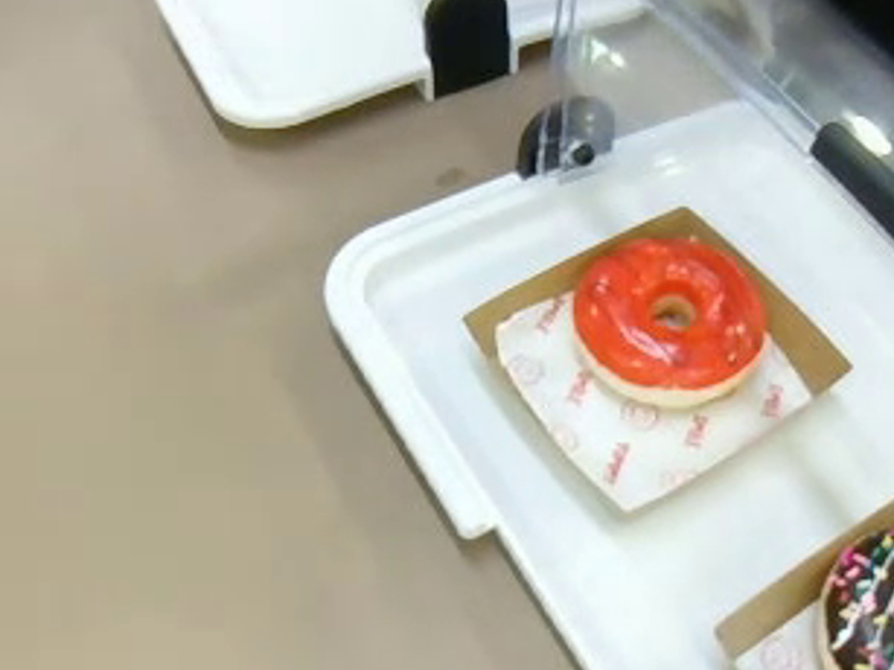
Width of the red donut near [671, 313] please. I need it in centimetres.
Roughly 9.1 cm.
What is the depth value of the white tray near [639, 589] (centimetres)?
Roughly 45.8 cm.
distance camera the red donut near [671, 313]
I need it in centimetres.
Roughly 50.0 cm.
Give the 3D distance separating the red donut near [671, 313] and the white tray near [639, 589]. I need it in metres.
Roughly 0.136 m.
